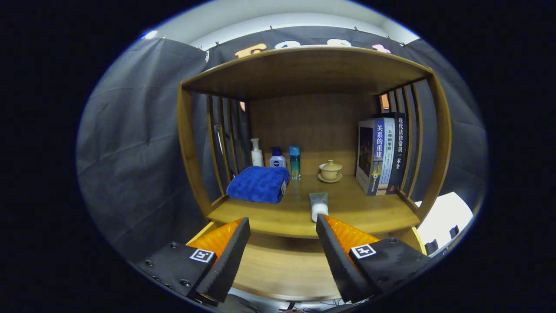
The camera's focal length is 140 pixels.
Estimate how far from the lens pixel column 302, row 155 is. Give it in mm. Return JSON.

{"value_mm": 573}

What's the camera's distance to the countertop at column 369, row 213? Give it in mm. Return JSON.

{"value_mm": 281}

What distance separates the small tube at column 319, row 206 from the camera? Give it in mm. Return JSON.

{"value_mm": 310}

If you stretched a string from the small tube at column 319, row 206 straight to the countertop at column 369, row 213, how long would it be? Give it in mm. Return JSON.

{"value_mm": 134}

